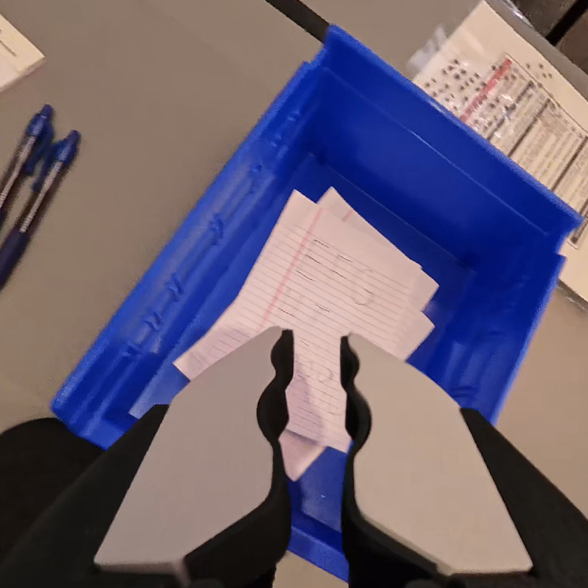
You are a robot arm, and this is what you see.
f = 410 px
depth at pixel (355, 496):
6.7 centimetres
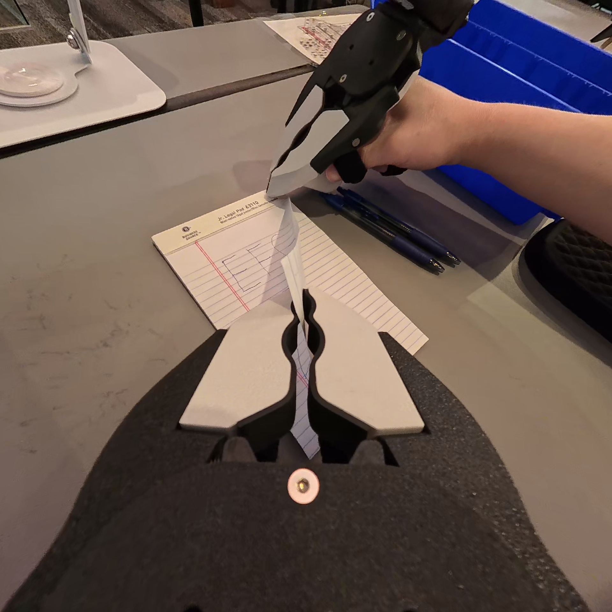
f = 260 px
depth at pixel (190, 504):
4.6 centimetres
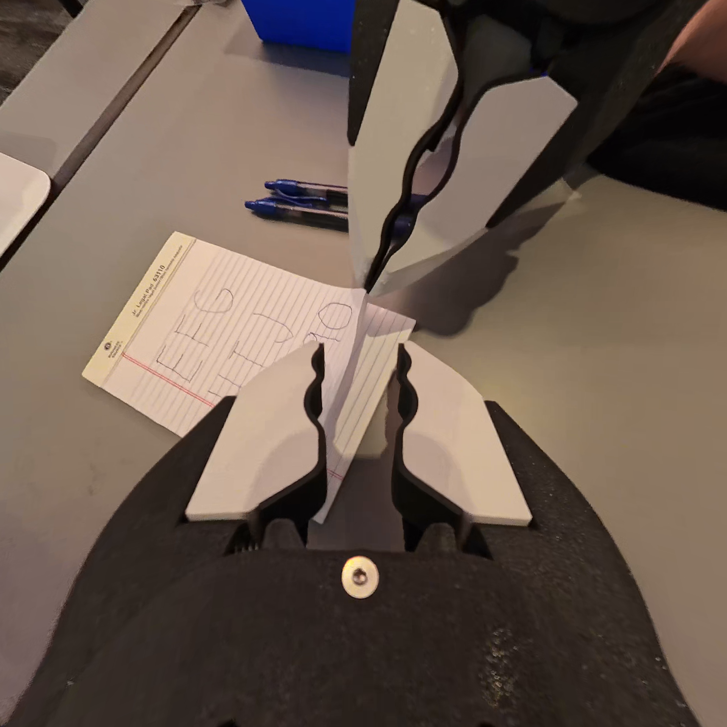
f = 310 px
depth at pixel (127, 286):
23.7 centimetres
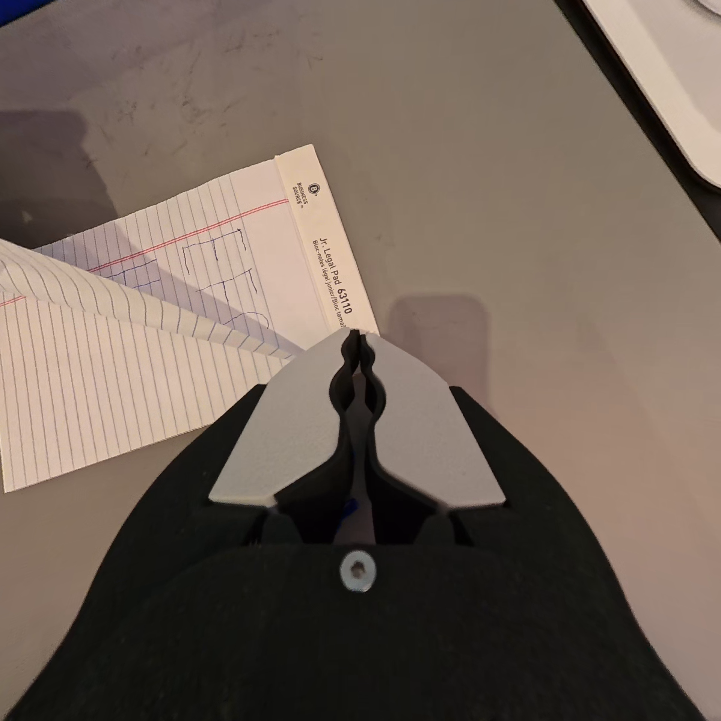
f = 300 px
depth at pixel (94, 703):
3.6 centimetres
